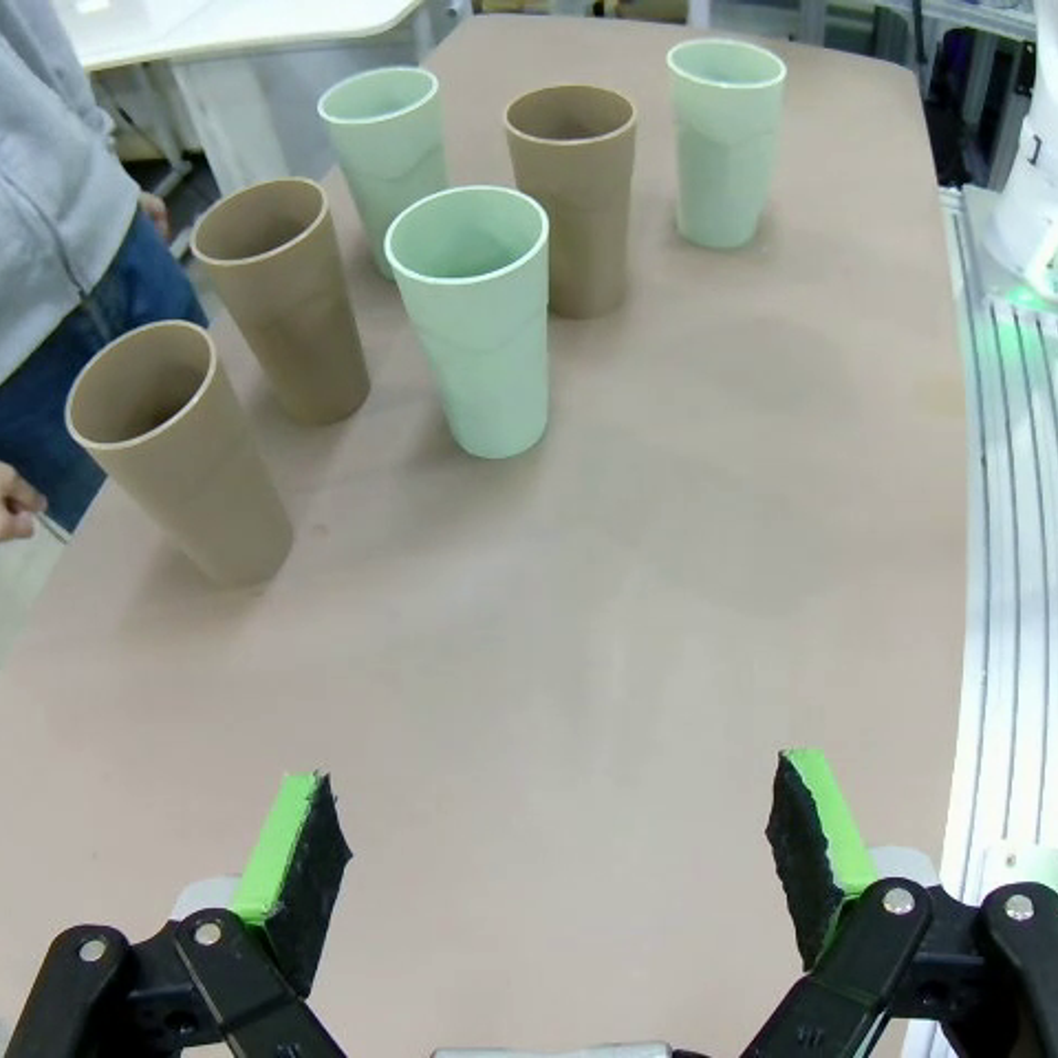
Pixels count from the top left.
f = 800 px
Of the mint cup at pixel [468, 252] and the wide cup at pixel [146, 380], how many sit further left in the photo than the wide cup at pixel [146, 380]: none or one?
None.

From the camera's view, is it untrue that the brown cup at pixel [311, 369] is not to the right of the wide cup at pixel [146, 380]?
Yes.

